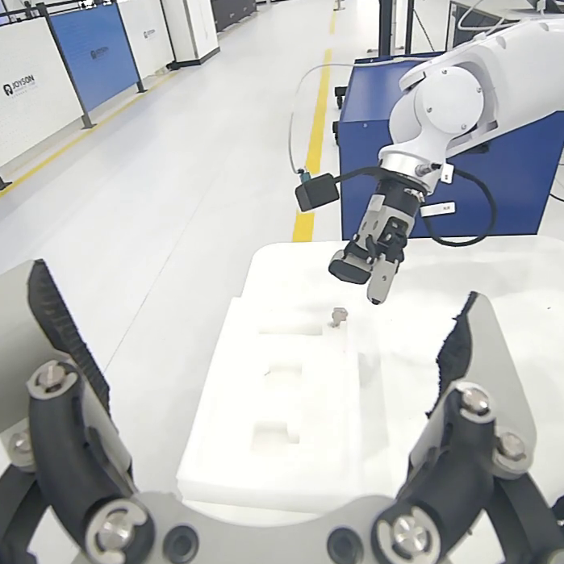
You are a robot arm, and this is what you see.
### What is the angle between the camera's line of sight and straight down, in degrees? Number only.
52

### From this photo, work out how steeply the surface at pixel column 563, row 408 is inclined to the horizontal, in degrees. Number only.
0

